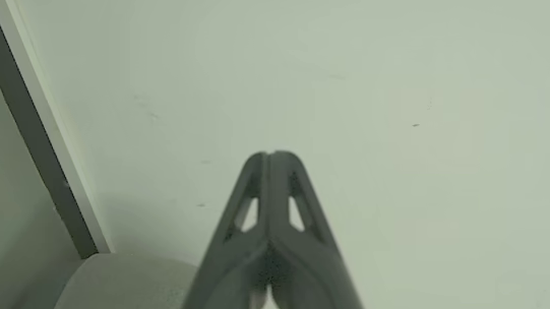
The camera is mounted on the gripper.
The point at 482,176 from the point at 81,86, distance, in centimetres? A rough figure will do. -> It comes to 60 centimetres.
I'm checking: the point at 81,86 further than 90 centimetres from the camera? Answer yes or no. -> No
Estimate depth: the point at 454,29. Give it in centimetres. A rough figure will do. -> The depth is 62 centimetres.
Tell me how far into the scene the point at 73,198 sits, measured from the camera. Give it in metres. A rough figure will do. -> 0.79 metres.
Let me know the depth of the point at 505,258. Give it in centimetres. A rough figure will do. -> I'd say 79 centimetres.
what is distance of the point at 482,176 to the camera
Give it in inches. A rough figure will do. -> 29 inches from the camera.
